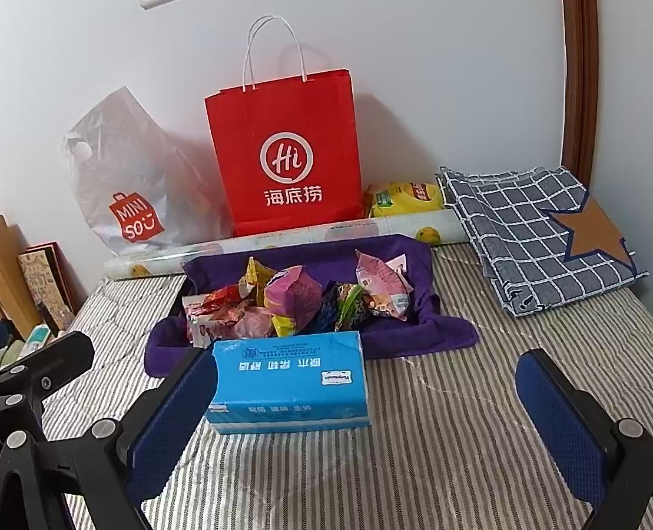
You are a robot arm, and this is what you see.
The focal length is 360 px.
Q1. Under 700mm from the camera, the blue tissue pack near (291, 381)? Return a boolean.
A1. True

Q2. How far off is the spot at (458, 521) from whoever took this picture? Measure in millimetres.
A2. About 225mm

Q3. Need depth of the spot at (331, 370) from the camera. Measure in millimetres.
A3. About 316mm

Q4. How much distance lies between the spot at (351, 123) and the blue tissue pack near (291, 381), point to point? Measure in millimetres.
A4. About 373mm

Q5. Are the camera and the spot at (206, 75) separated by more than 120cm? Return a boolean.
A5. False

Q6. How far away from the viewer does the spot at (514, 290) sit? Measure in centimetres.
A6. About 40cm

